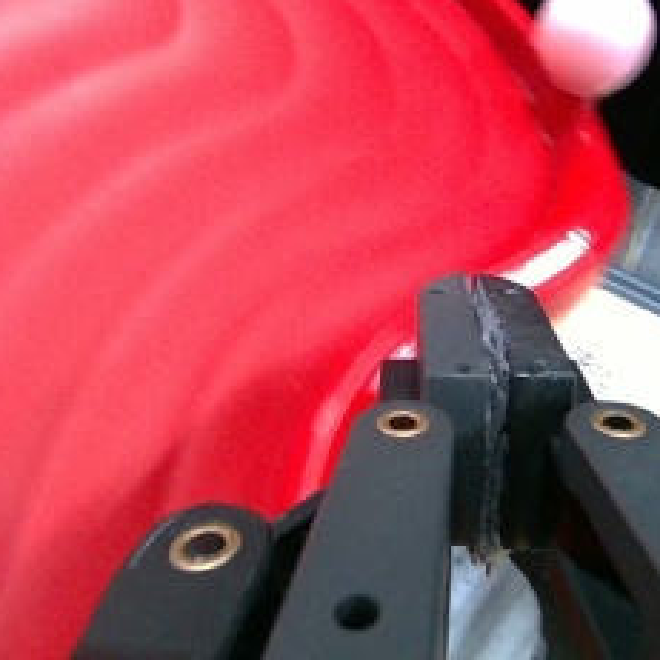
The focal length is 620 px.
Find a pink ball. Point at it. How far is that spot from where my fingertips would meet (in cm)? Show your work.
Where the fingertips would meet: pixel (464, 328), depth: about 11.2 cm
Pink ball: pixel (595, 21), depth: about 16.6 cm
Ahead = object depth - fingertip depth = 16.6 - 11.2 = 5.4 cm
Right of the fingertips: about 4.0 cm
Down from the fingertips: about -8.2 cm
Straight-line distance = sqrt(ahead^2 + right^2 + down^2) = sqrt(5.4^2 + 4.0^2 + (-8.2)^2) = 10.6 cm
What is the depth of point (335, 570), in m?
0.054
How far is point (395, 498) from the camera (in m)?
0.062
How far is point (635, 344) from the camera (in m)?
0.544
